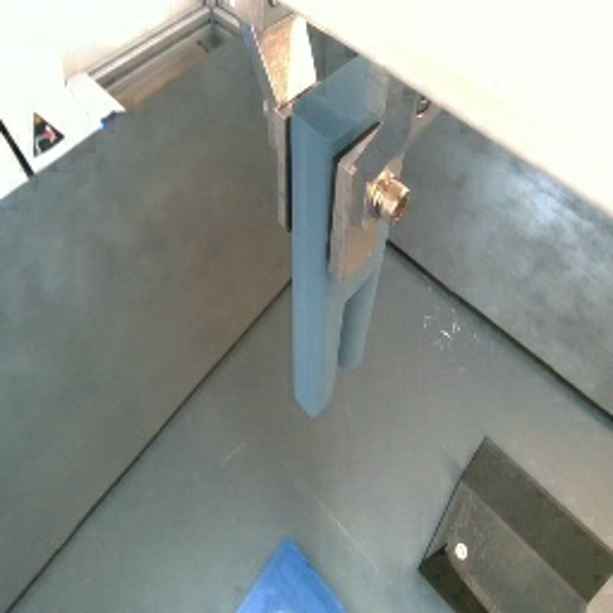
[request] camera to the spot at (x=178, y=154) distance pls
Report lengths in cm. Leave out the unit.
[reply] 38.0
[request] How much distance separates the camera from the spot at (x=101, y=346)? Report lengths in cm. Leave out the unit.
[reply] 34.6
[request] Is the spot at (x=25, y=530) further away from the camera than the spot at (x=233, y=80)? (yes/no)
[reply] no
[request] Estimate the camera's range to the spot at (x=259, y=240). Report lengths in cm. Leave out the unit.
[reply] 43.7
[request] What's the camera depth reading for the spot at (x=37, y=525)? Report lengths in cm. Leave out the unit.
[reply] 32.3
[request] Looking at this photo, what's the depth of the spot at (x=240, y=398)? Report lengths in cm. Leave out the unit.
[reply] 40.4
